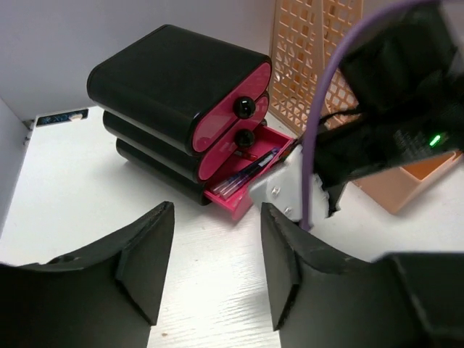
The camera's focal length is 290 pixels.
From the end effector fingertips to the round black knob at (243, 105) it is 10 in.
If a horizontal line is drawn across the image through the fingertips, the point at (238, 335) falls below it.
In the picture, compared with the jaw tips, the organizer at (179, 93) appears higher.
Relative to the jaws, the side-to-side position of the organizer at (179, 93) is 2 in left.
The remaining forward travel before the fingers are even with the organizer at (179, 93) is 9 in.
